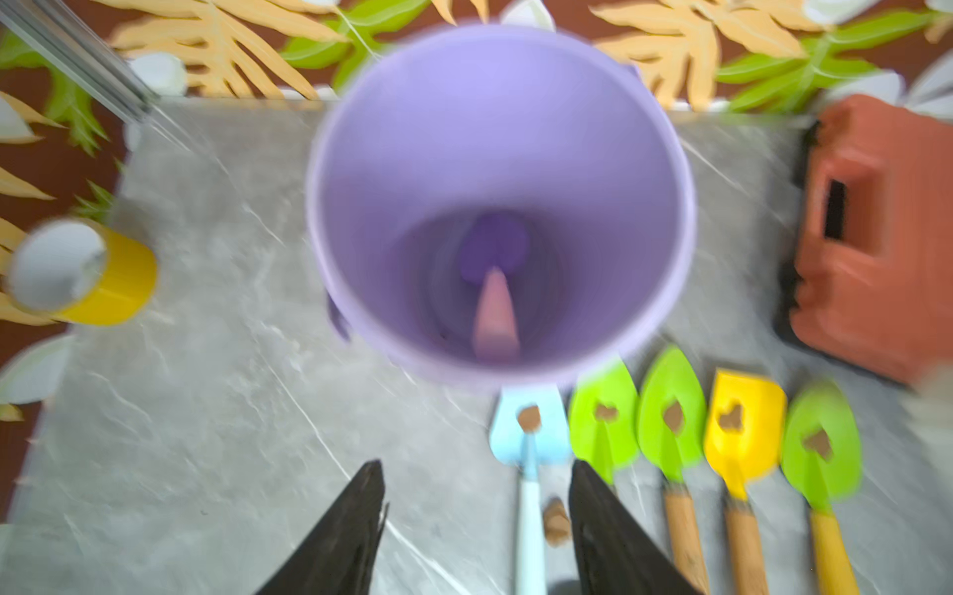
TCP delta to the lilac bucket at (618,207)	4 in to the right, 1 in up, 6 in forward.
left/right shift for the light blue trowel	2 in to the right.
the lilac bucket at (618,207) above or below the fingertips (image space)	Above.
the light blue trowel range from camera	12 in.
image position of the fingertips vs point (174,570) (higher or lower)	Higher.
